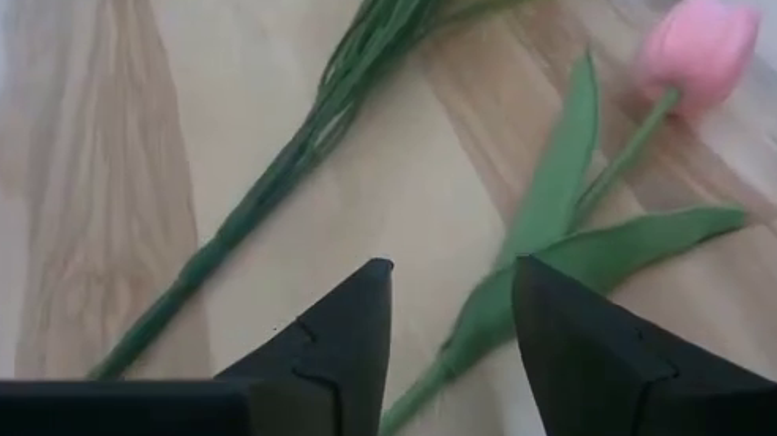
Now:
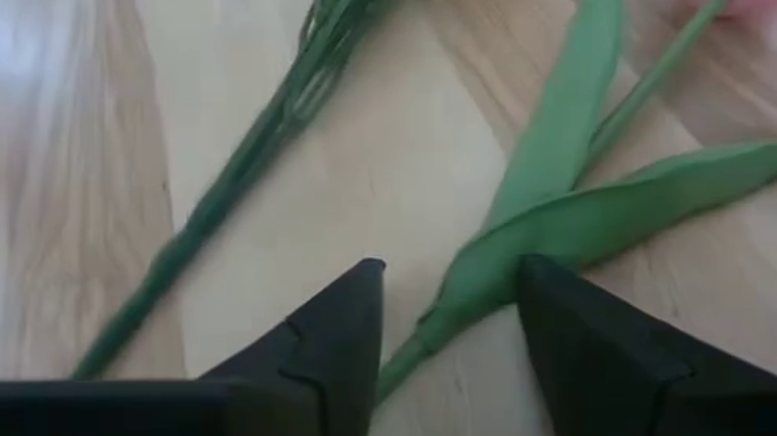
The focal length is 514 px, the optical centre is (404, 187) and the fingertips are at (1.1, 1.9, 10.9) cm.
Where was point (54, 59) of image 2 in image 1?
[74, 71]
